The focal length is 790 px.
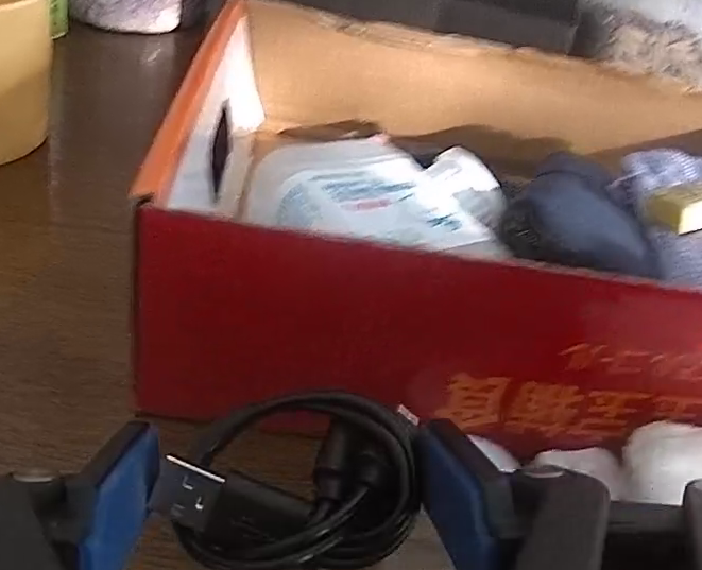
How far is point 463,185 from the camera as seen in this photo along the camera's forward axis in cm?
29.2

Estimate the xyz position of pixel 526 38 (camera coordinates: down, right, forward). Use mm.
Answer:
(-170, 124, 526)

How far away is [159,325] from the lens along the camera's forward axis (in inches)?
8.06

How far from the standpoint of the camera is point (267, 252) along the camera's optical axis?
0.191 meters

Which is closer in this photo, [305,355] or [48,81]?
[305,355]

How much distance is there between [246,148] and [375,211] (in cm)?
13.3

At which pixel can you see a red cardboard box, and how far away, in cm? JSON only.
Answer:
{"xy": [509, 372], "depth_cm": 21.4}

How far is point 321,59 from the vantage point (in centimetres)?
39.0

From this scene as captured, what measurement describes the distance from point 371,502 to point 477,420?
3.27 inches

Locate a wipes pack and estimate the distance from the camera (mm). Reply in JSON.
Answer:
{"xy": [359, 189], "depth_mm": 271}

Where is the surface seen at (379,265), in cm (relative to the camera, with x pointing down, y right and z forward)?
(-0.5, 0.7, 19.3)

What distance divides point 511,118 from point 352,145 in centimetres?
14.3

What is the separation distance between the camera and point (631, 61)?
52.5 cm

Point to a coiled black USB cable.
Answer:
(298, 493)

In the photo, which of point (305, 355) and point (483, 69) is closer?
point (305, 355)

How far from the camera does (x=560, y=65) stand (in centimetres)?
39.4

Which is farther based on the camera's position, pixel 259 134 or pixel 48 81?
pixel 259 134

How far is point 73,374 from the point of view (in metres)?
0.235

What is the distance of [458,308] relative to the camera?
201 millimetres

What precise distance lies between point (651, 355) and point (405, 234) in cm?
8.8
